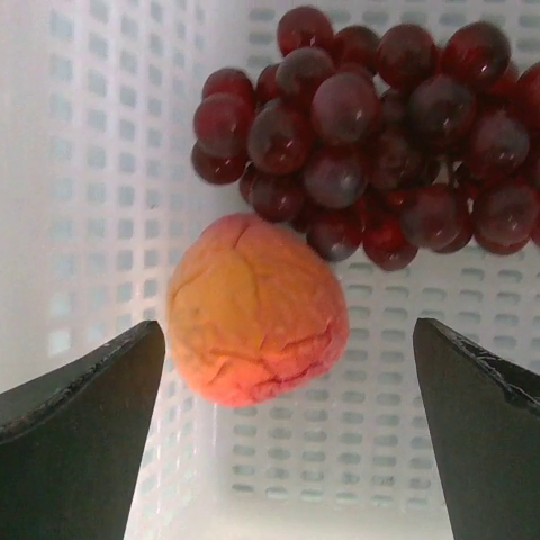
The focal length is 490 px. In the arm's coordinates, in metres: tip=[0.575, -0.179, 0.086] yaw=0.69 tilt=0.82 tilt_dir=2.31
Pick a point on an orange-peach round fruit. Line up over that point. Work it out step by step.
Orange-peach round fruit: at (258, 315)
Spot straight below the gripper: (287, 332)
Error right in the picture ≈ -0.010 m
Error up in the picture ≈ 0.005 m
Picture right, in the arm's axes = (cos(yaw), sin(yaw)) = (cos(0.69), sin(0.69)) = (0.771, 0.637)
Picture up, in the arm's axes = (-sin(yaw), cos(yaw)) = (-0.637, 0.771)
Move = error right × picture right + error up × picture up = -0.010 × (0.771, 0.637) + 0.005 × (-0.637, 0.771) = (-0.011, -0.003) m
Goal = tip + move = (0.575, -0.179) + (-0.011, -0.003) = (0.564, -0.182) m
Length of the move = √((-0.011)² + (-0.003)²) = 0.011 m
Lined up already (within 0.02 m)? 0.011 < 0.02, so yes
